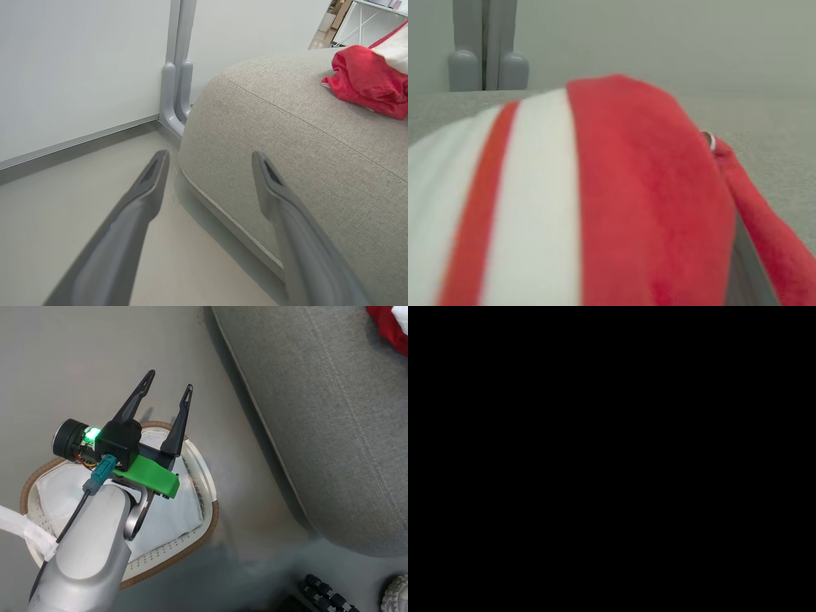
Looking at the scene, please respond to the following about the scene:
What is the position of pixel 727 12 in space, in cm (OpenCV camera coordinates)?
(21.5, -26.8, 59.1)

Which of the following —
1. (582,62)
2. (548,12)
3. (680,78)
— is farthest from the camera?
(680,78)

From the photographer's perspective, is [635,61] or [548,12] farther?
[635,61]

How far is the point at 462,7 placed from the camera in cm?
49.7

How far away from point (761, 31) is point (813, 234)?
53.2 centimetres

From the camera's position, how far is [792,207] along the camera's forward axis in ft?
0.852

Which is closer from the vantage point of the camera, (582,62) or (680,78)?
(582,62)

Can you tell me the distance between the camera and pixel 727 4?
579 millimetres

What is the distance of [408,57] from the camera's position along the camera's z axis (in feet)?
1.742

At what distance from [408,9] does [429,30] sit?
36 millimetres

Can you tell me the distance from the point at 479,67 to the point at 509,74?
1.76 inches

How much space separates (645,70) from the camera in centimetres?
65.2

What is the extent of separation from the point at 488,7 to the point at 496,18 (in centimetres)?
1.8

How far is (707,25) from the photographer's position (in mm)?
606

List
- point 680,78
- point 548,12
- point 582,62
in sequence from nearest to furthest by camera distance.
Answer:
1. point 548,12
2. point 582,62
3. point 680,78

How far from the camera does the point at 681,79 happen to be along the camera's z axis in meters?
0.690

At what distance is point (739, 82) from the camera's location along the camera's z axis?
29.11 inches

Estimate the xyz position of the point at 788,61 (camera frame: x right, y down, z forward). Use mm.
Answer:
(418, -219, 726)

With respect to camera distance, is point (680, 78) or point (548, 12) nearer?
point (548, 12)

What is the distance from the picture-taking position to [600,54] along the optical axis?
604 millimetres

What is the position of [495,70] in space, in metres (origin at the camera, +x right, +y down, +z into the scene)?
(-0.186, -0.135, 0.575)

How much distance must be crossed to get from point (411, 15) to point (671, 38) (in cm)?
39.8
